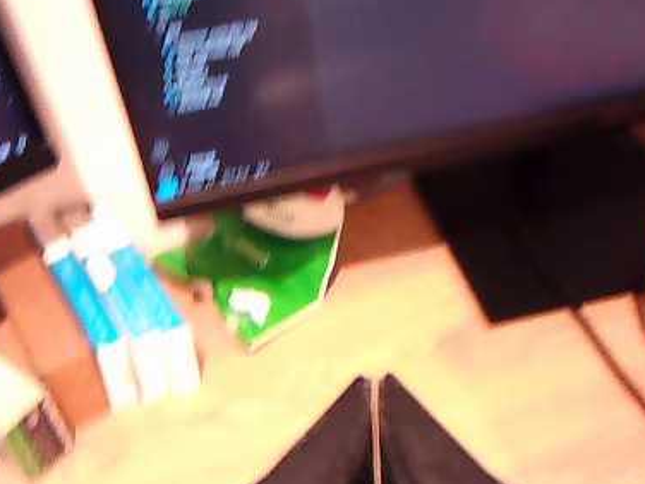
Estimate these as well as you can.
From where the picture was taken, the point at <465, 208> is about 574mm away.
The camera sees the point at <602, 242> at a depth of 527mm.
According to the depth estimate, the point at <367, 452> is 110mm from the camera.
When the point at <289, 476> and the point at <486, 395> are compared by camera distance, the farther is the point at <486, 395>.
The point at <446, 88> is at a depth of 418mm.
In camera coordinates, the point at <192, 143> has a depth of 409mm.
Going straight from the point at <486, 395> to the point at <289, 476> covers 373mm.
